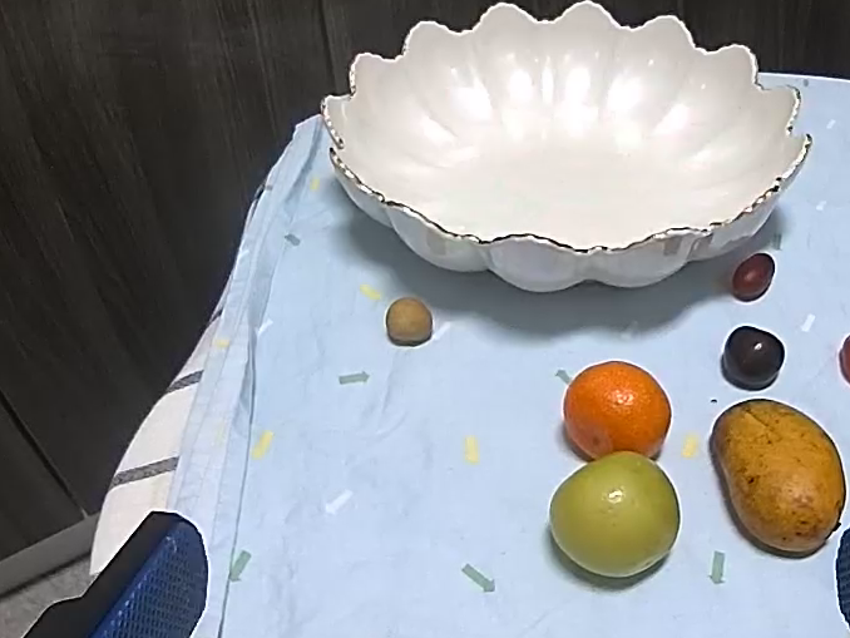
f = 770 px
> Determine whether the white scalloped bowl at pixel 576,146 must move left or right to become horizontally centred in the image.
left
> Does the green apple need moving right or left to be centred horizontally in the frame?
left
> Depth relative to the camera, the green apple vs the white scalloped bowl at pixel 576,146: closer or farther?
closer
